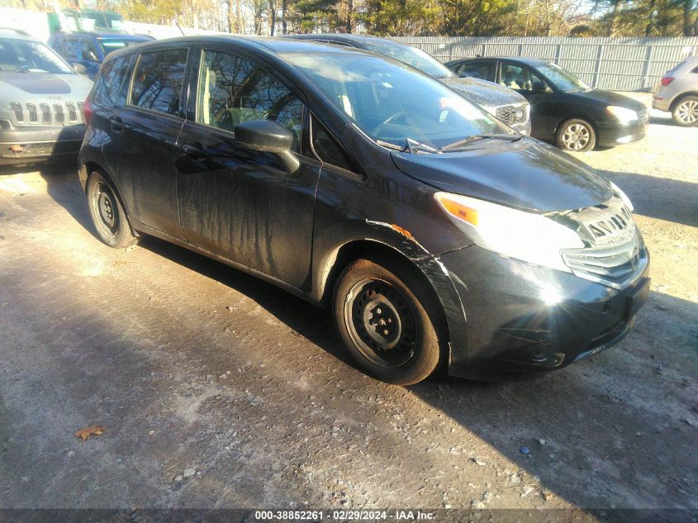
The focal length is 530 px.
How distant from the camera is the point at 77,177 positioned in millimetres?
7844

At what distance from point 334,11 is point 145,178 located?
3282 centimetres

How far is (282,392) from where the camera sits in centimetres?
300

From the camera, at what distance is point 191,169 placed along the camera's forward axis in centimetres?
377

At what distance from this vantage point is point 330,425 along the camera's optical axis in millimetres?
2729

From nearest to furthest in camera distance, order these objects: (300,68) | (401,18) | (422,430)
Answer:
(422,430), (300,68), (401,18)

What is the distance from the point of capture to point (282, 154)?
3141 mm

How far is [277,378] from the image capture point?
3115mm

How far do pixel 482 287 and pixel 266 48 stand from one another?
7.22 ft

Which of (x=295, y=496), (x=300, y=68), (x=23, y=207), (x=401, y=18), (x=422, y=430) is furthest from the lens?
(x=401, y=18)

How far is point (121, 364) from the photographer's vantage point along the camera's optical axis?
3.23m

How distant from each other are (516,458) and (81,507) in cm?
194

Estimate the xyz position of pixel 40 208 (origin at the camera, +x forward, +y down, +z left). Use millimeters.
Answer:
(6422, -642, 3754)

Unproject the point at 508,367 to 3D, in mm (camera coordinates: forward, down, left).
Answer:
(2676, 535, -807)

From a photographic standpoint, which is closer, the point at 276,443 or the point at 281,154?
the point at 276,443

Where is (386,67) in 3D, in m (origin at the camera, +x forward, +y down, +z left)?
(3.99, -1.47, -0.29)

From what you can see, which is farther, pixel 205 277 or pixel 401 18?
pixel 401 18

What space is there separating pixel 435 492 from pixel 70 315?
292 centimetres

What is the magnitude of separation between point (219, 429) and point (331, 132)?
1.73m

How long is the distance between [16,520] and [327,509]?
4.12 ft

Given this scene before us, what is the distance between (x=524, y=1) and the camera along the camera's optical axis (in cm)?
2969

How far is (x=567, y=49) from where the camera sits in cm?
2316

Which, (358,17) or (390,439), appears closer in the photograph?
(390,439)
